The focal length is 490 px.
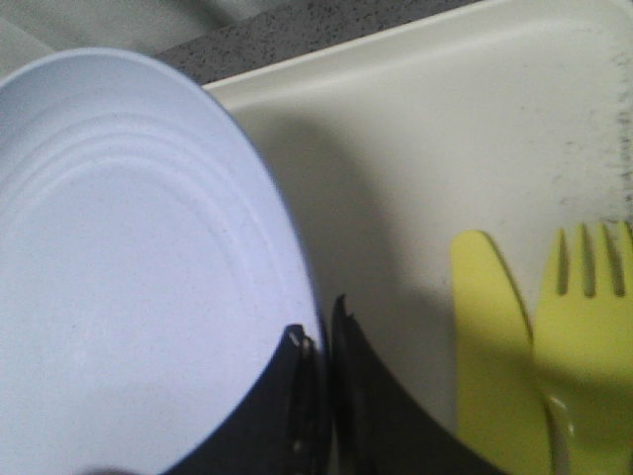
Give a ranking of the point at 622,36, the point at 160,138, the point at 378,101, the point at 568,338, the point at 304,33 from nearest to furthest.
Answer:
the point at 568,338, the point at 622,36, the point at 160,138, the point at 378,101, the point at 304,33

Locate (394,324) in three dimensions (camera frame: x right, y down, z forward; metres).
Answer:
(0.025, 0.030, 0.151)

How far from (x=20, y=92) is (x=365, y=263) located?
142mm

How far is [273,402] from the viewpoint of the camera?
0.261 feet

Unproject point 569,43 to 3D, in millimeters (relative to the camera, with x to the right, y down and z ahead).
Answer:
(82, -58, 157)

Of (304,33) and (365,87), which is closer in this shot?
(365,87)

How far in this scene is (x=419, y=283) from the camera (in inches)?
5.97

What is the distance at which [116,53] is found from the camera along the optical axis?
158 millimetres

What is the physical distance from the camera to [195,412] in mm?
155

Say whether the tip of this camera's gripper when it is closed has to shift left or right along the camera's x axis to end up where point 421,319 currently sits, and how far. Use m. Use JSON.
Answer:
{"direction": "right", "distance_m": 0.030}

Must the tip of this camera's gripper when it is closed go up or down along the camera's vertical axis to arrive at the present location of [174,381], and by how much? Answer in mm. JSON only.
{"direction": "down", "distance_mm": 19}

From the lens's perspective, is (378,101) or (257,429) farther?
(378,101)

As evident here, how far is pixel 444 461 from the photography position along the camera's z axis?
6.3cm

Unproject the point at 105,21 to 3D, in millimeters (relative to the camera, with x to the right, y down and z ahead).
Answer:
(-131, -129, 309)

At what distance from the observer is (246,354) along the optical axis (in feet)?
0.480

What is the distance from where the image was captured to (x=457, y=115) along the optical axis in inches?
6.68

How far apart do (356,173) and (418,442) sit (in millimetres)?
126

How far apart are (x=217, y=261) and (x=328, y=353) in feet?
0.235

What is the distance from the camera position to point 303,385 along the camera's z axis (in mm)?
85

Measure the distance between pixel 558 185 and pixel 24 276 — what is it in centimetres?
20.0

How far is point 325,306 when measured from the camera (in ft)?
0.547

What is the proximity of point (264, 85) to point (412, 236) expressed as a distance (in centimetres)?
11.1

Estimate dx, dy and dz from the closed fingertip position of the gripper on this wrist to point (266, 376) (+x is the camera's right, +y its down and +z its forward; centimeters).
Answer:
(-1.2, -0.4, -2.7)

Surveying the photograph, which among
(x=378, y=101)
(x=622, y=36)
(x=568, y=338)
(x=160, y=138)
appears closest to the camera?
(x=568, y=338)

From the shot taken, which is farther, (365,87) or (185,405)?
(365,87)

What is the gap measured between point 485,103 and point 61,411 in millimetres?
189

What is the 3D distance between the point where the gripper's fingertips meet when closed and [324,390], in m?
0.021
